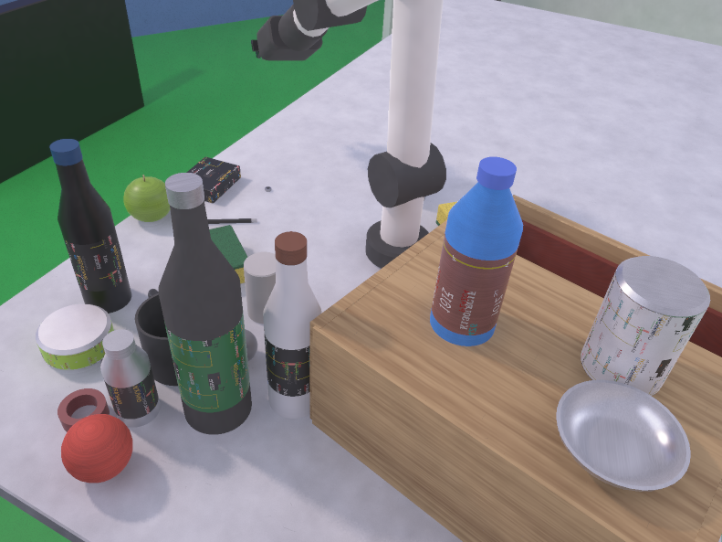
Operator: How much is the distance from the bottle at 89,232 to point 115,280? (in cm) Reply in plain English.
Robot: Going straight from the bottle at 89,232 to point 115,280 covers 8.3 centimetres.
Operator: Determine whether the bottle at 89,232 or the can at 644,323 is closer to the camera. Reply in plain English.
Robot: Depth-wise, of the bottle at 89,232 and the can at 644,323, the nearer is the can.
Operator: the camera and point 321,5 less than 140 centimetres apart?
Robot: Yes
